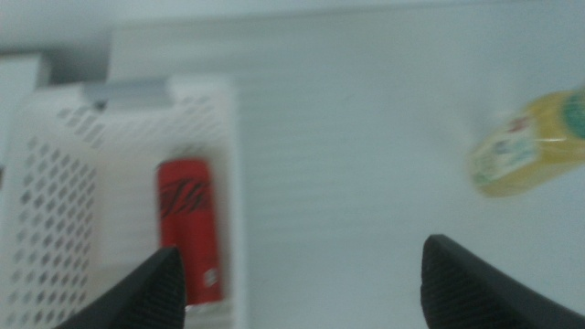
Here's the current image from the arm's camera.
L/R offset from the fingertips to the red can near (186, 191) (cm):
left by 11
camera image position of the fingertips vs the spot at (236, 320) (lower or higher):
higher
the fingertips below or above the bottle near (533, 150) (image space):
below
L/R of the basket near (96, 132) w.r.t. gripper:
left
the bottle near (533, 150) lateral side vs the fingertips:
right
